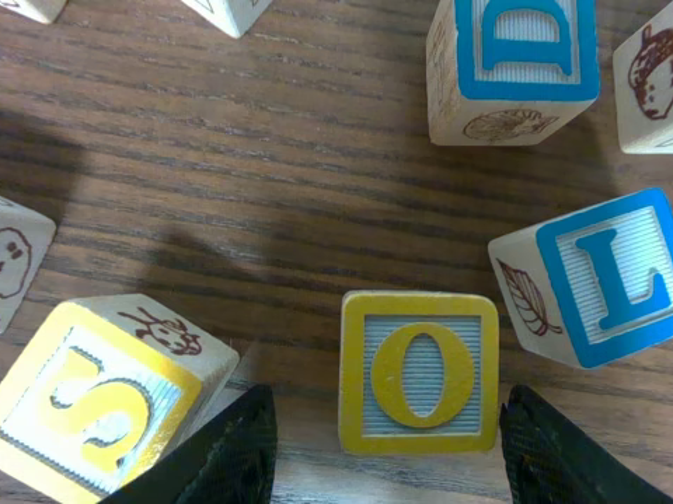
**Question:** For alignment with the blue-faced cube located at [593, 268], is a left correction of the hand required?
Options: Yes | No
**Answer:** No

**Question:** What's the fingertip-to-target distance if the target is the airplane-sided cube located at [418, 354]?
Options: 3.3 cm | 1.9 cm
**Answer:** 1.9 cm

**Question:** How much does the wrist need to advance for the fingertips to be even with the blue-faced cube located at [593, 268]?
**Answer:** 0.9 cm.

**Question:** how about the blue-faced cube located at [593, 268], up or down from the tool axis in the gripper cam?
Options: down | up
**Answer:** up

